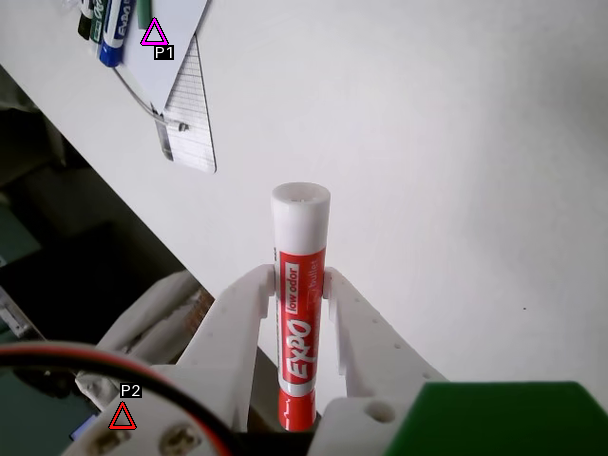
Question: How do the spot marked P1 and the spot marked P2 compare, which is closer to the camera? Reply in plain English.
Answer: That would be the spot marked P2.

